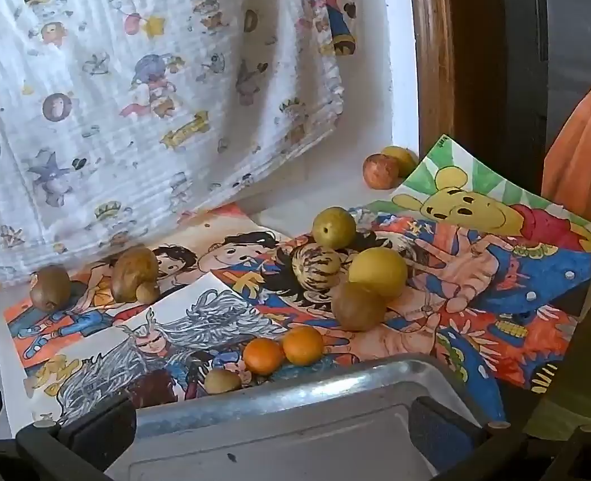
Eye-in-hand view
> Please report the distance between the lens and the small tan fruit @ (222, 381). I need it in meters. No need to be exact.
The depth is 0.33 metres.
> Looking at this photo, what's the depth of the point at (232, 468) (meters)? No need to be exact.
Somewhere near 0.26 metres.
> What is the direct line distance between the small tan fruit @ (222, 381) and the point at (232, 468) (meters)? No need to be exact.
roughly 0.08 metres
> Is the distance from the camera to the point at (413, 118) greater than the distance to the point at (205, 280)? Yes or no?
yes
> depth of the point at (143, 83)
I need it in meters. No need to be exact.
0.48 metres.
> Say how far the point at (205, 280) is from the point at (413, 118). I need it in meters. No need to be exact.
About 0.51 metres.
